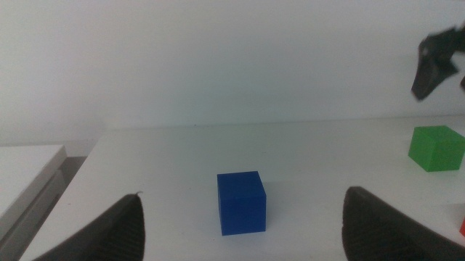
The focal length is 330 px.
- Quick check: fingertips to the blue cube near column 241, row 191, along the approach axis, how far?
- about 0.210 m
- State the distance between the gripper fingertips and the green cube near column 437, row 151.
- about 0.438 m
